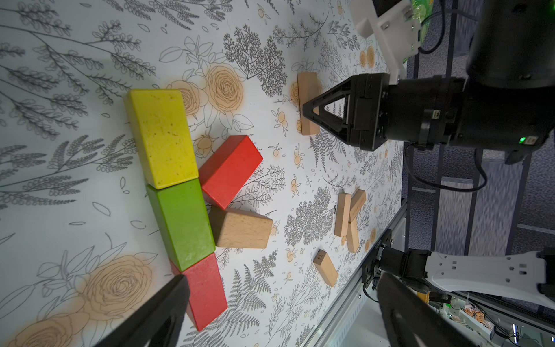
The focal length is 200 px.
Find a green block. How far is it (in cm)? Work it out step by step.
Pixel: (178, 201)
Opposite edges: (173, 185), (192, 264)
Size in pixels = sqrt((192 - 173)^2 + (264 - 185)^2) = 81 px
True size: about 6.0 cm
Distance from the camera = focal length * true size / size in pixels = 200 * 6.0 / 81 = 14.8 cm
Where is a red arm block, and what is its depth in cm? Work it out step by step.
Pixel: (234, 162)
Opposite edges: (207, 195), (250, 139)
Size in pixels = sqrt((250 - 207)^2 + (195 - 139)^2) = 71 px
True size: about 5.9 cm
Distance from the camera = focal length * true size / size in pixels = 200 * 5.9 / 71 = 16.6 cm
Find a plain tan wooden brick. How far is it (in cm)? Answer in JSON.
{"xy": [241, 228], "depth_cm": 18.0}
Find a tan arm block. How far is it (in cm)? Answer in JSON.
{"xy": [359, 198], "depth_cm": 40.3}
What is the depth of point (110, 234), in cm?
13.6
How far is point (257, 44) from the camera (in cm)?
20.7
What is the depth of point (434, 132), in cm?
17.4
